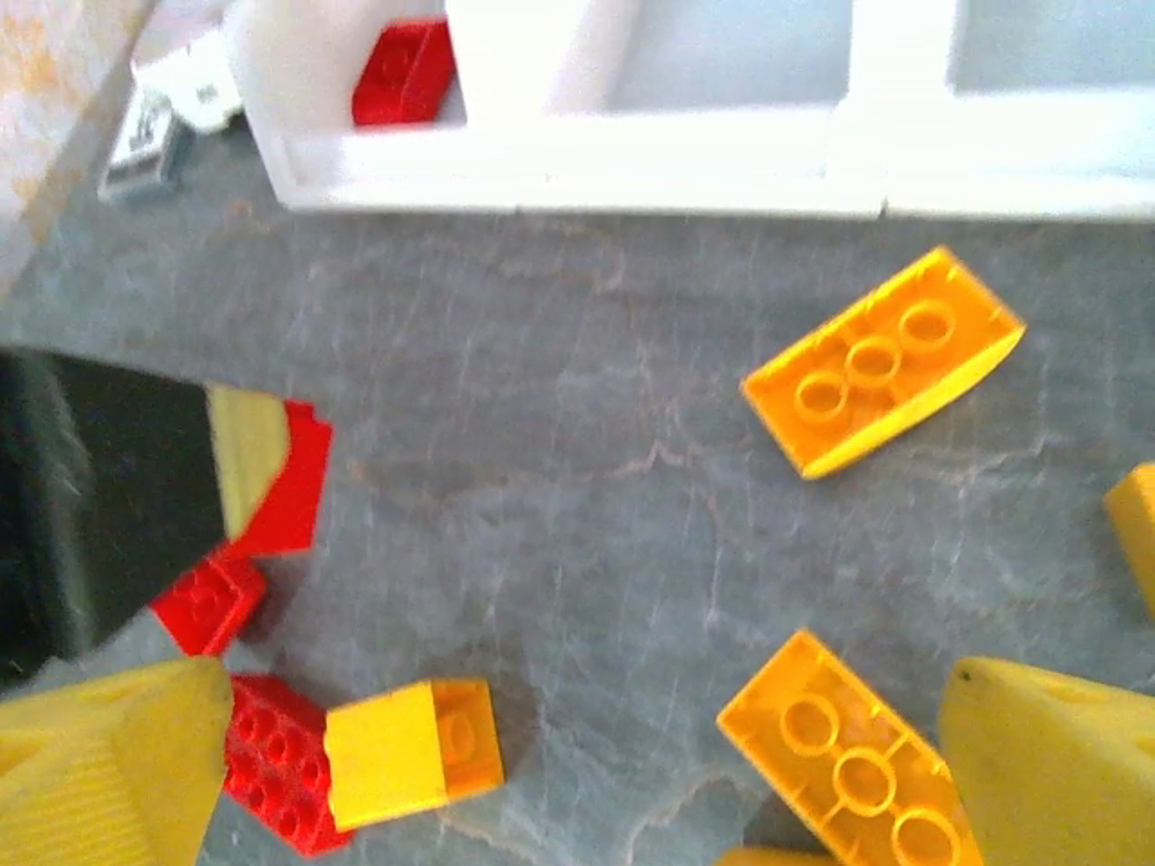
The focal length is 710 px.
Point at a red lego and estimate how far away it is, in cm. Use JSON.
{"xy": [406, 76], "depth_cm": 29.8}
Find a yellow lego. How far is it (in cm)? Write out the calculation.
Location: (896, 356)
Edges: (777, 437), (990, 292)
Size in the image = √((990 - 777)² + (437 - 292)²) = 258 px
Real size ≈ 6.4 cm
Depth = focal length × real size / size in the image = 710 × 6.4 / 258 = 17.6 cm
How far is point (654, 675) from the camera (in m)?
0.20
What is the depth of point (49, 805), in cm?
6.3
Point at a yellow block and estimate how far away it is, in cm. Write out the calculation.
Location: (415, 747)
Edges: (330, 770), (494, 727)
Size in the image = √((494 - 330)² + (770 - 727)²) = 170 px
Real size ≈ 4.8 cm
Depth = focal length × real size / size in the image = 710 × 4.8 / 170 = 20.0 cm
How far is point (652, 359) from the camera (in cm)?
23.7
